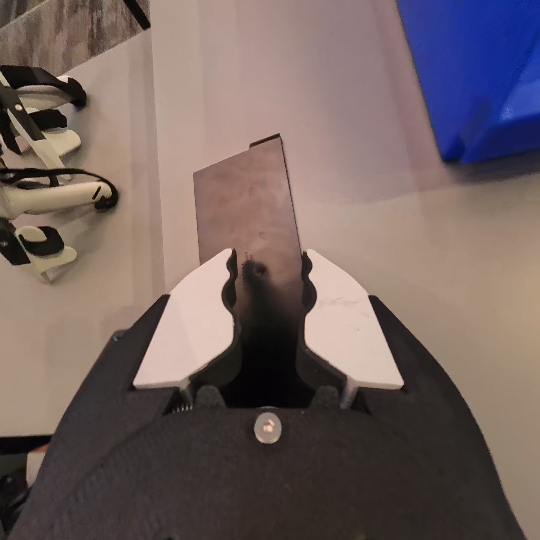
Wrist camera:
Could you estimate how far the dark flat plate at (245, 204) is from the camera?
6.5 inches
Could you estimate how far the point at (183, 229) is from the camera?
6.9 inches
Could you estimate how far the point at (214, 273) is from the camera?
4.1 inches
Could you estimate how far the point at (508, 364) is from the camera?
4.4 inches
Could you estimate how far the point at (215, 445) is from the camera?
1.8 inches
